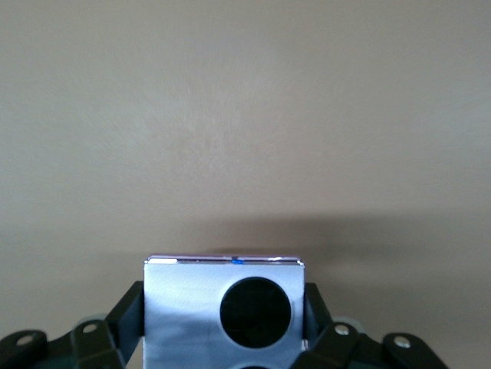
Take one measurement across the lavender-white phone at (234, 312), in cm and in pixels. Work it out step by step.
Actual size: about 7.1 cm
Endpoints: (145, 311), (302, 313)
Size in pixels = sqrt((302 - 145)^2 + (313 - 311)^2) = 157 px
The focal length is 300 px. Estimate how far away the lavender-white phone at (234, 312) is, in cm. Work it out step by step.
Distance = focal length * actual size / size in pixels = 300 * 7.1 / 157 = 13.6 cm
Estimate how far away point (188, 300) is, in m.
0.13
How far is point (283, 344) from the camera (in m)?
0.13
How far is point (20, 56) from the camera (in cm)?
21.0
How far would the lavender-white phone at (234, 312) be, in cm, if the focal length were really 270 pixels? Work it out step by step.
Distance = focal length * actual size / size in pixels = 270 * 7.1 / 157 = 12.2 cm
